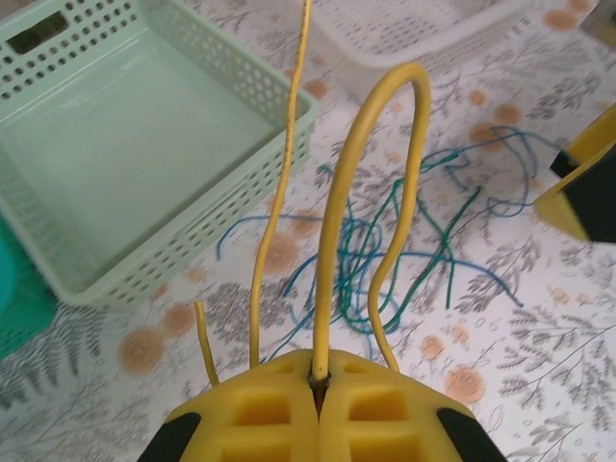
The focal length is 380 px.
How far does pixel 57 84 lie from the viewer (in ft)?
1.494

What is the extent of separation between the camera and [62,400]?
0.314 metres

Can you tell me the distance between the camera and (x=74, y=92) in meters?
0.454

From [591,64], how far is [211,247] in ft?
1.584

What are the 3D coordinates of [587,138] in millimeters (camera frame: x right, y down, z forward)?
(202, -68, 271)

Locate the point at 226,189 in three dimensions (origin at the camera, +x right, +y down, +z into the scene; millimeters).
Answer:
(-67, -34, 296)

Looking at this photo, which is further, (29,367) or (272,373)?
(29,367)

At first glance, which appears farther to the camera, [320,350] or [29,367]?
[29,367]

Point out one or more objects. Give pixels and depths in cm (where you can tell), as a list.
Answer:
- yellow cable [330,231]
- mint basket [125,155]: 41.3 cm

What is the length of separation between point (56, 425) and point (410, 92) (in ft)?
1.560

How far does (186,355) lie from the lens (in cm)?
32.5

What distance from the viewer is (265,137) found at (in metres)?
0.412

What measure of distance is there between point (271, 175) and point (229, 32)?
0.847 feet

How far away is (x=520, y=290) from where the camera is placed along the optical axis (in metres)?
0.334

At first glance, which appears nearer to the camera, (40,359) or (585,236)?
(585,236)

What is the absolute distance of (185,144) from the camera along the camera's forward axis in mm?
414

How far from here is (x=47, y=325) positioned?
33.6 centimetres

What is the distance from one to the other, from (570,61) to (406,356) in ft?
1.326
